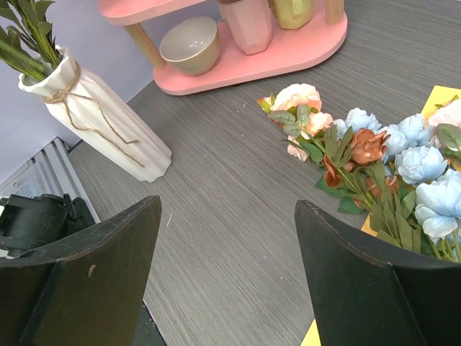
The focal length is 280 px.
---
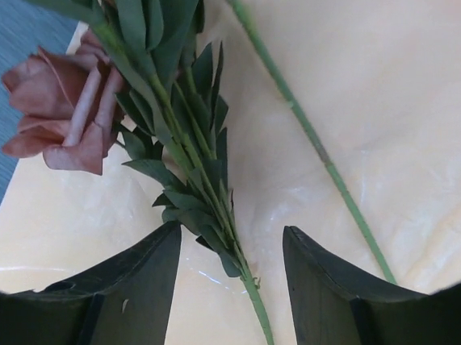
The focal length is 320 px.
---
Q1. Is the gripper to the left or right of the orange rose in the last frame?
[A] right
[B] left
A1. [A] right

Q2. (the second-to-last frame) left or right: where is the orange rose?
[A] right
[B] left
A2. [A] right

